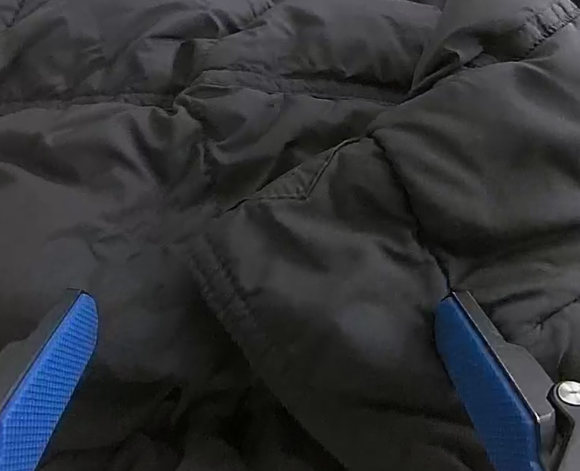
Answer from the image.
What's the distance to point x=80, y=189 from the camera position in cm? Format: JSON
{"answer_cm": 15.1}
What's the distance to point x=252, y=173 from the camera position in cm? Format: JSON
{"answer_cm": 15.1}
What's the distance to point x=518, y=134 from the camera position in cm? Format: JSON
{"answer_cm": 11.0}
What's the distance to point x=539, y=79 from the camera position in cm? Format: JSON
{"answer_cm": 11.5}
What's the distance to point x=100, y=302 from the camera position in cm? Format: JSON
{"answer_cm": 12.7}
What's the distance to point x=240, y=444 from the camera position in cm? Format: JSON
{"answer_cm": 13.7}
